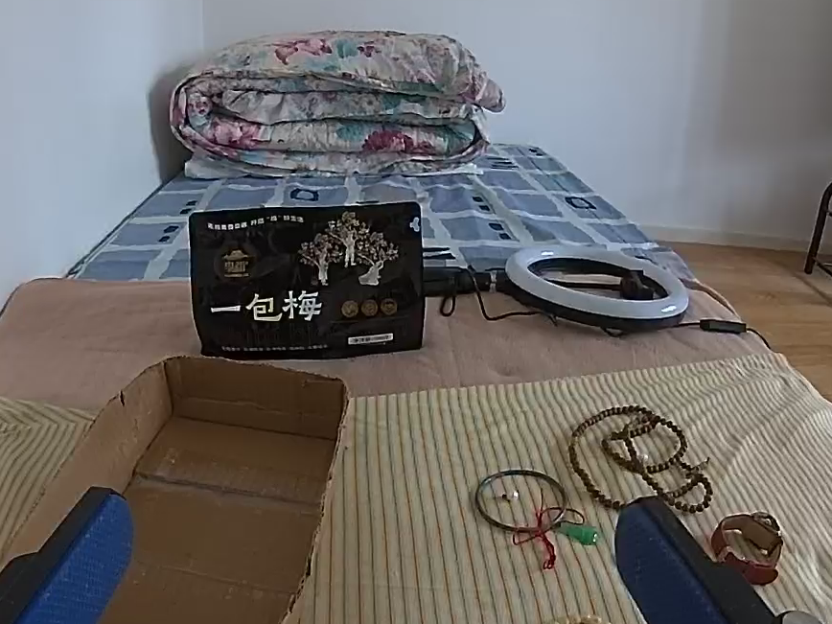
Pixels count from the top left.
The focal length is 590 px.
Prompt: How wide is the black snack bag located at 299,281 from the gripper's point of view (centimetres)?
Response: 15.1

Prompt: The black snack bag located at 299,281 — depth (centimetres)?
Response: 59.1

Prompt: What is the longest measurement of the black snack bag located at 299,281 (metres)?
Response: 0.232

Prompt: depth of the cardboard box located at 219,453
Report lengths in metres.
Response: 0.459

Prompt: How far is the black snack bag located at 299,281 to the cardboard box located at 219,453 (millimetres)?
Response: 205

